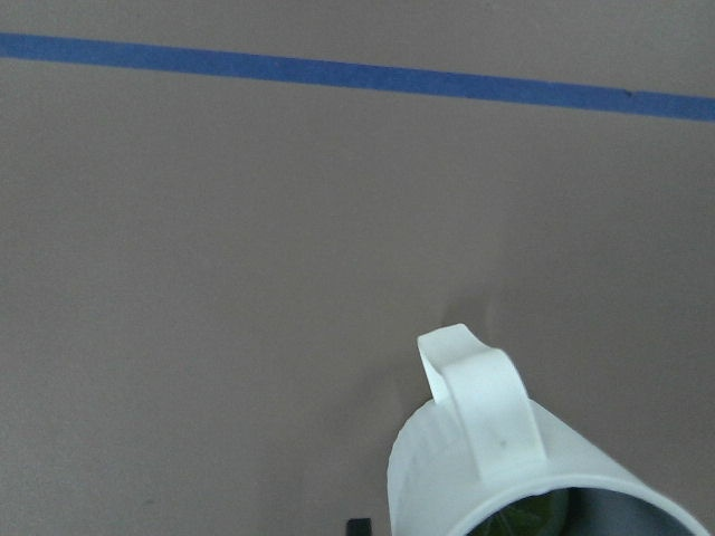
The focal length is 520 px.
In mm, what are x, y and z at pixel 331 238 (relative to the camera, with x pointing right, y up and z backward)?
(-11, 13, -212)

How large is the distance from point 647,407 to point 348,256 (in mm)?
140

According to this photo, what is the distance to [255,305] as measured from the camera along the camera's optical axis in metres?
0.21

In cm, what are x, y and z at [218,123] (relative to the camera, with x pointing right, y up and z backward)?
(-5.6, 6.0, -21.0)

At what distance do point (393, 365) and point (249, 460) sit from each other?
0.234ft

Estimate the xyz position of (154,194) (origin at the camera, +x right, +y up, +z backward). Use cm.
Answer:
(-8.2, 3.1, -21.0)

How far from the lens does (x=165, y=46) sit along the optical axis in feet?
0.68

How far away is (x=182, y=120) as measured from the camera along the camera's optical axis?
0.21 m

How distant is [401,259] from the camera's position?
0.699 feet

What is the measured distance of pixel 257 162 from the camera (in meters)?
0.21

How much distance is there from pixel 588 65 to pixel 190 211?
173 millimetres

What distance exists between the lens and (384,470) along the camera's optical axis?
0.706ft

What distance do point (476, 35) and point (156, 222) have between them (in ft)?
0.49

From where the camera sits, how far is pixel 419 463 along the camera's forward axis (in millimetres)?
178

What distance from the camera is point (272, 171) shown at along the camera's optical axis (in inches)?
8.31

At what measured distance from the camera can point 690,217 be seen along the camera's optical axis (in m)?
0.21

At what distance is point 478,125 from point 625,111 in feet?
0.20
